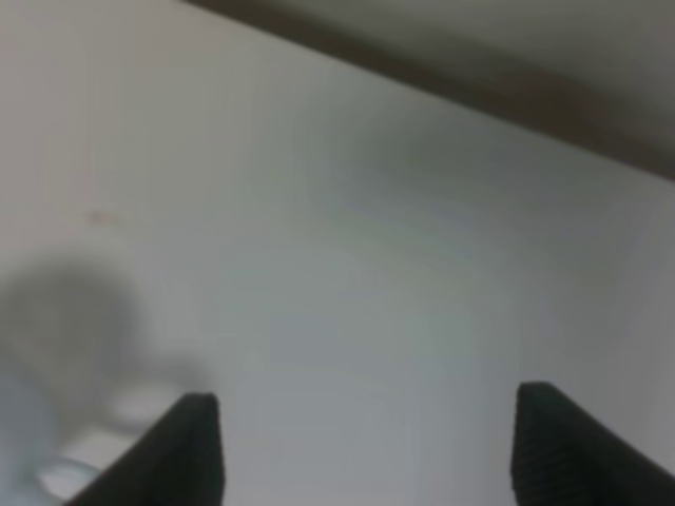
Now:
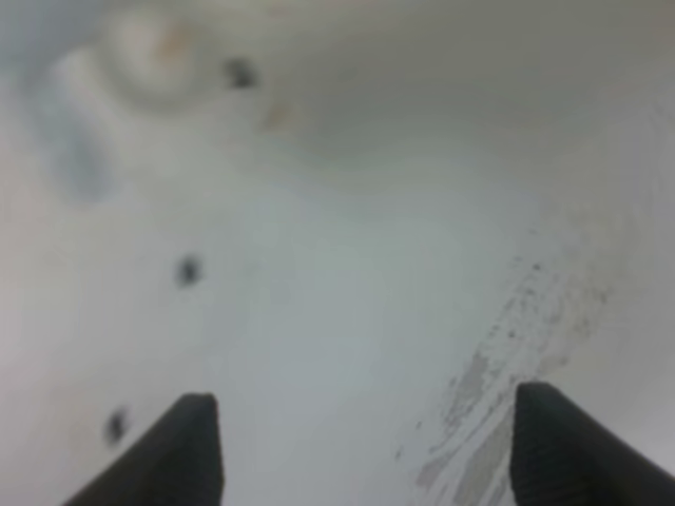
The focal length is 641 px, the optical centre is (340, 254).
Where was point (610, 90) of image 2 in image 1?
[454, 441]
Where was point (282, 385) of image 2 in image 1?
out of view
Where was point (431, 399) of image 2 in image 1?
out of view
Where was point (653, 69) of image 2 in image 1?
[487, 417]
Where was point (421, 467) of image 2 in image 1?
out of view
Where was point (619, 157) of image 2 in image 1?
[478, 492]
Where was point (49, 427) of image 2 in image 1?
out of view
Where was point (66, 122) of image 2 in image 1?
out of view
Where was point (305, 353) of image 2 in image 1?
out of view
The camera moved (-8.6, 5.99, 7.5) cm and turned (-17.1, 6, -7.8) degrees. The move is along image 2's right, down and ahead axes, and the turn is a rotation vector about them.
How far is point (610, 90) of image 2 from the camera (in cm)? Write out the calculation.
Same point in image 1: (454, 441)
Lens distortion: small
With the camera's turn undone = (454, 441) rotated by (17.1, -6, 7.8) degrees = (370, 252)
Disparity in x = 370 - 610 = -240 px
Pixels from centre = 370 - 340 = 30 px
Depth = (focal length * move right - pixels from centre * move ahead) / disparity = (641 * (-8.6) - 30 * 7.5) / (-240) = (-5512.6 - 225) / (-240) = -5737.6 / (-240) = 23.9 cm
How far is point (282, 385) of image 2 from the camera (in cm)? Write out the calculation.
Same point in image 1: out of view, so can't triangulate
Estimated depth ≈ 24.3 cm
